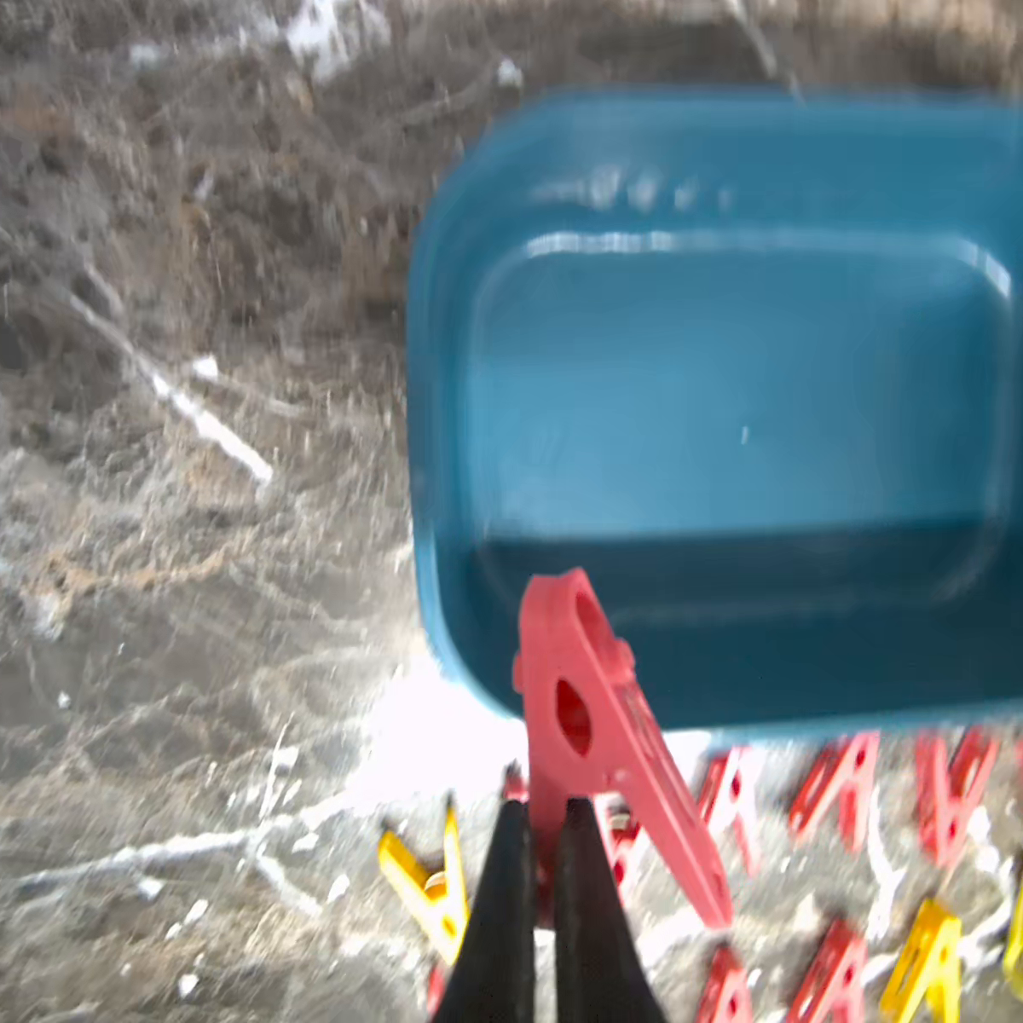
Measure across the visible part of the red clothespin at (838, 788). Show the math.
True size ≈ 2.7 cm
Edge pixels: (804, 783), (871, 793)
Apparent size = √((871 - 804)² + (793 - 783)²) = 68 px
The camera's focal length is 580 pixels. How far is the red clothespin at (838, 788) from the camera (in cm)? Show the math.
Depth = focal length · true size / apparent size = 580 · 2.7 / 68 = 23.0 cm
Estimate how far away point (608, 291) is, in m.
0.207
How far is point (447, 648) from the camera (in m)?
0.153
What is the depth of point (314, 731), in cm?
22.2
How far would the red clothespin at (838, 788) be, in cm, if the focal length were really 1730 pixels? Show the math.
Depth = focal length · true size / apparent size = 1730 · 2.7 / 68 = 68.7 cm
